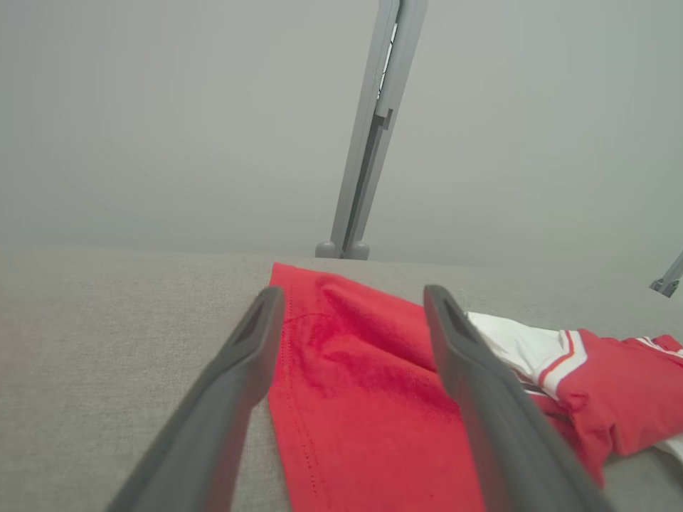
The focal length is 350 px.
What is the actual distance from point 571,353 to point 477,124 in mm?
500

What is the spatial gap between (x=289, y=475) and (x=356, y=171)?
1.794 feet

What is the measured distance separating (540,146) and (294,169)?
0.491 meters

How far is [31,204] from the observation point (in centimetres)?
55.6

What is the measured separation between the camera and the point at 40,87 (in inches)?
19.00

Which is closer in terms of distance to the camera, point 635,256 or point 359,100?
point 359,100

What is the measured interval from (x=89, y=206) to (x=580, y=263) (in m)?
1.071

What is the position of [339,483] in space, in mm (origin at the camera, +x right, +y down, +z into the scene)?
(-1, 112, 165)

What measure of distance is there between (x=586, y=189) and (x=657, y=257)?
15.62 inches

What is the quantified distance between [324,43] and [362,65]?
0.216ft

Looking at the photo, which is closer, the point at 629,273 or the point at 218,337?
the point at 218,337

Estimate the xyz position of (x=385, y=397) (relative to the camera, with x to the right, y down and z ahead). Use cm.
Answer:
(2.8, 9.0, 21.7)

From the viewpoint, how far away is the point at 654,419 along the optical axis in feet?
0.633

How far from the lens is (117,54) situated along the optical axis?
0.483 meters

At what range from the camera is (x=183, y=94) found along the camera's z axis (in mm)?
524

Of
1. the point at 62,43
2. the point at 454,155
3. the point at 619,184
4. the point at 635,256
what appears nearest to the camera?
the point at 62,43

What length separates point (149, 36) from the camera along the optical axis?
48.1cm

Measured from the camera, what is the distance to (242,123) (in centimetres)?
56.0

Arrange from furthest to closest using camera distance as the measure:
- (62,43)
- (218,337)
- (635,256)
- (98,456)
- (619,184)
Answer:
(635,256) → (619,184) → (62,43) → (218,337) → (98,456)

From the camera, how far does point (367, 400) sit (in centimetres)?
21.3

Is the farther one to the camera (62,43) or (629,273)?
(629,273)

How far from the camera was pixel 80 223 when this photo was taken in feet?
1.924

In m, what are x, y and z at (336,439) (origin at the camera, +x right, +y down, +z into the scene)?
(-0.003, 0.100, 0.186)
